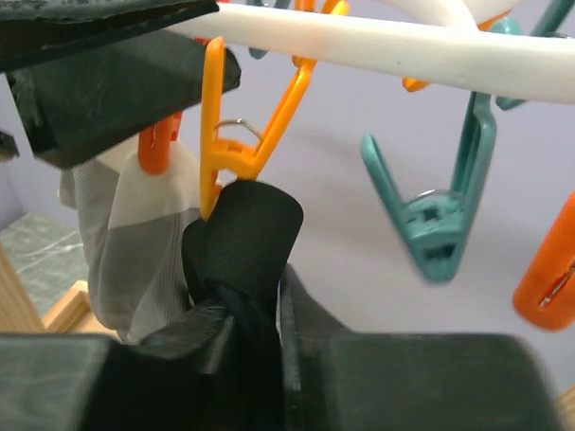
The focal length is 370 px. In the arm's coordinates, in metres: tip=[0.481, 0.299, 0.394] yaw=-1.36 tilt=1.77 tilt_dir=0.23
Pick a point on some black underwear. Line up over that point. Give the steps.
Black underwear: at (248, 232)
Where the gripper would land: (265, 271)
Error right in the image ≈ -0.007 m
Error up in the image ≈ -0.015 m, ignoring height (the point only appears above the landing spot because of the viewpoint)
Image right, in the arm's axes = (cos(yaw), sin(yaw)) = (cos(-1.36), sin(-1.36)) = (0.209, -0.978)
Image up, in the arm's axes = (-sin(yaw), cos(yaw)) = (0.978, 0.209)
Move = error right × image right + error up × image up = -0.007 × (0.209, -0.978) + (-0.015) × (0.978, 0.209) = (-0.016, 0.004) m
Goal = tip + move = (0.481, 0.299) + (-0.016, 0.004) = (0.465, 0.303) m
Length of the move = √((-0.016)² + 0.004²) = 0.016 m
Lined up already (within 0.02 m)? 0.016 < 0.02, so yes
